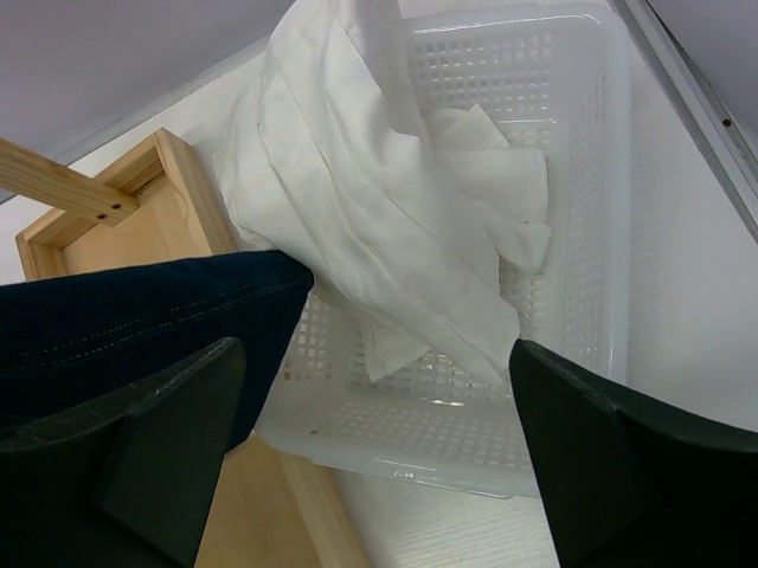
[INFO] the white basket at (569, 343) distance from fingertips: 26 cm
